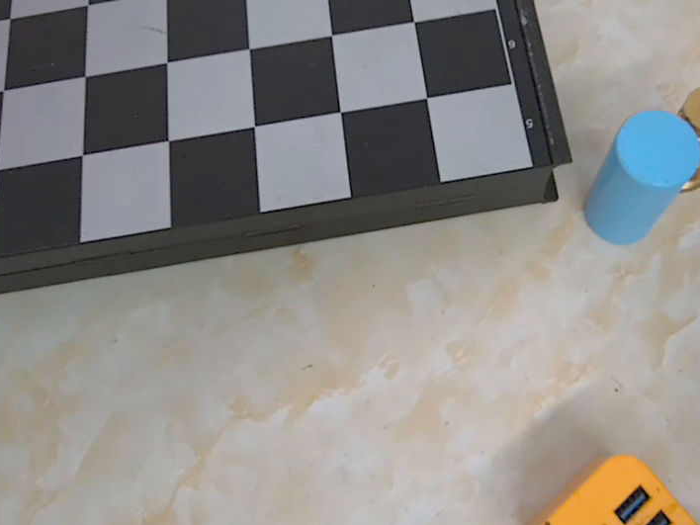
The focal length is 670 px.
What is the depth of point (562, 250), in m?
0.28
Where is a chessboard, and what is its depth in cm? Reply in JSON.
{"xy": [240, 69], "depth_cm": 28.2}
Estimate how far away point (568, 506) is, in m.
0.22
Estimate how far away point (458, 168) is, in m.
0.26
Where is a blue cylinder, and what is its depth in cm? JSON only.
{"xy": [656, 152], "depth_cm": 23.4}
